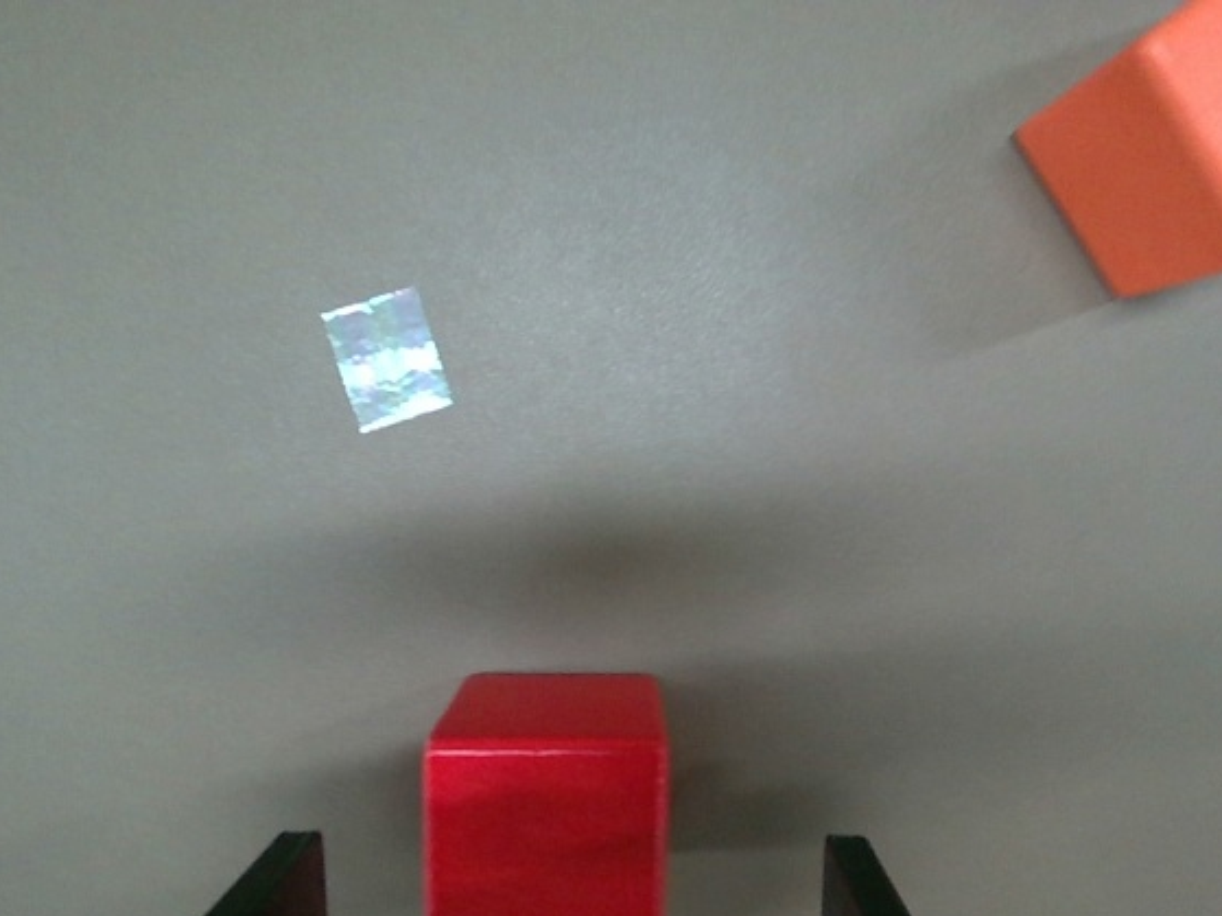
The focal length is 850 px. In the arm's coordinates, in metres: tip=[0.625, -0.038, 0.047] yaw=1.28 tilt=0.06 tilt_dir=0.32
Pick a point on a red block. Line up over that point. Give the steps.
Red block: at (543, 764)
Where the gripper would land: (576, 854)
Offset right in the image ≈ -0.006 m
Offset up in the image ≈ 0.019 m
Image right, in the arm's axes = (cos(yaw), sin(yaw)) = (cos(1.28), sin(1.28)) = (0.287, 0.958)
Image up, in the arm's axes = (-sin(yaw), cos(yaw)) = (-0.958, 0.287)
Move = offset right * image right + offset up * image up = -0.006 * (0.287, 0.958) + 0.019 * (-0.958, 0.287) = (-0.020, 0.000) m
New position = tip + move = (0.625, -0.038) + (-0.020, 0.000) = (0.605, -0.038) m
Distance to move = sqrt((-0.020)^2 + 0.000^2) = 0.02000 m
Lined up already (within 0.02 m)? 0.02000 >= 0.02, so no
